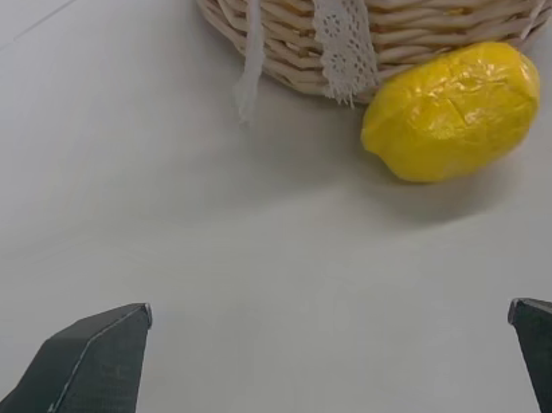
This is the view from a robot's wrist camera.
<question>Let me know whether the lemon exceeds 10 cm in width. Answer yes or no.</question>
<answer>No</answer>
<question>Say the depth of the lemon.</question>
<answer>20.7 cm</answer>
